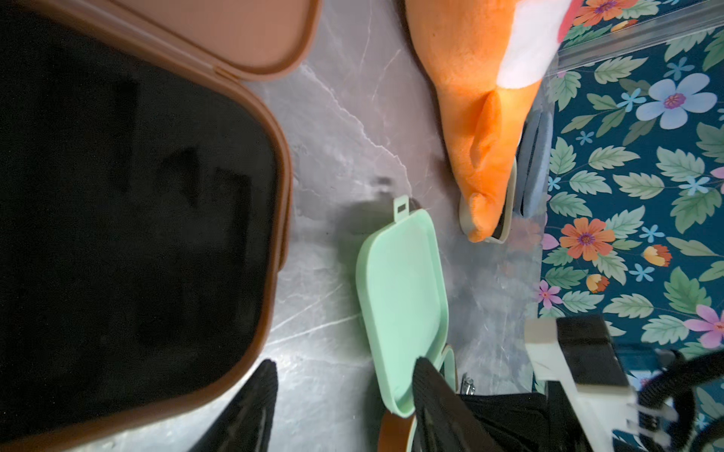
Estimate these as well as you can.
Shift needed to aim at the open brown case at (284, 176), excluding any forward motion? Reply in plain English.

Move 1.1 inches to the left and 2.3 inches up.

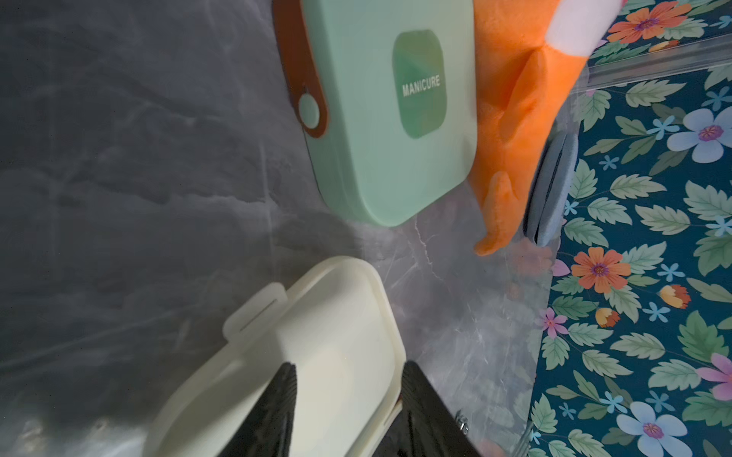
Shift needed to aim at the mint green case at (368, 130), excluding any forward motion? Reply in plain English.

Move 0.2 inches to the right and 3.0 inches up.

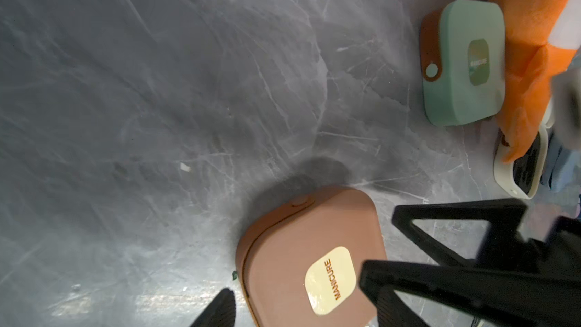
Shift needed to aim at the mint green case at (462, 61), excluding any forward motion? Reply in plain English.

Move 5.6 inches to the right and 2.9 inches up.

